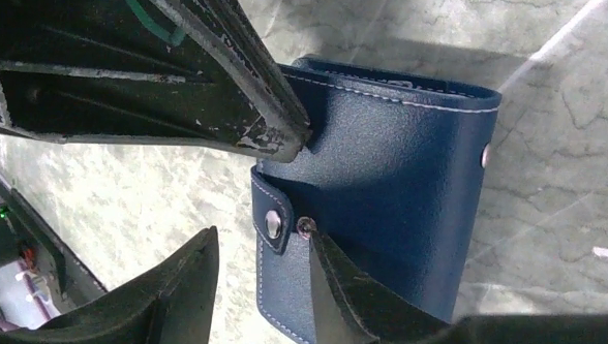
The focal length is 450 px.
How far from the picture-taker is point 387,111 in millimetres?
121

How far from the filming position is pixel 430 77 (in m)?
0.134

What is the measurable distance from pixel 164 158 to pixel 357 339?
0.673ft

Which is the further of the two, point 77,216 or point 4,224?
point 4,224

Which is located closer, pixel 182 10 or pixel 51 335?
pixel 51 335

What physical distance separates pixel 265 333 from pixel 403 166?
6.01 inches

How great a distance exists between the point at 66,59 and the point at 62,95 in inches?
0.77

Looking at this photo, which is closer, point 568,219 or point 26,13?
point 26,13

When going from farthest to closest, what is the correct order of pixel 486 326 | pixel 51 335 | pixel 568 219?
pixel 568 219 → pixel 51 335 → pixel 486 326

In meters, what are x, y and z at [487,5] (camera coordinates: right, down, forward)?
(0.047, -0.043, 0.119)

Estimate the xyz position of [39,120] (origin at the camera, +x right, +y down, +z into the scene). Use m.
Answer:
(-0.071, -0.014, 0.116)

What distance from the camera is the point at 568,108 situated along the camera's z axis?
115 millimetres

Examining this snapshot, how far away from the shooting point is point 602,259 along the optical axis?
121 mm

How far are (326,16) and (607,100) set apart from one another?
0.084 m

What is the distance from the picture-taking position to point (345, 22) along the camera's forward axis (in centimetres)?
14.6

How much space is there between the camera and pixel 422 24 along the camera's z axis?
0.430 feet

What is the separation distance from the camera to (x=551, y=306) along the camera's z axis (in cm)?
13.3

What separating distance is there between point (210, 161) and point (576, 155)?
0.154 m

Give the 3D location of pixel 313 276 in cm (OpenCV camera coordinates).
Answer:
(0.3, 3.1, 13.4)

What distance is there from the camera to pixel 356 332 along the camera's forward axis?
0.067 m

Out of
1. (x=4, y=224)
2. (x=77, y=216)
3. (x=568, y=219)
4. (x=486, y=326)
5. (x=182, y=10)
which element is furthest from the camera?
(x=4, y=224)

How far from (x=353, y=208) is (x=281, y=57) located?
0.216ft

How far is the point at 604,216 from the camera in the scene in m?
0.117
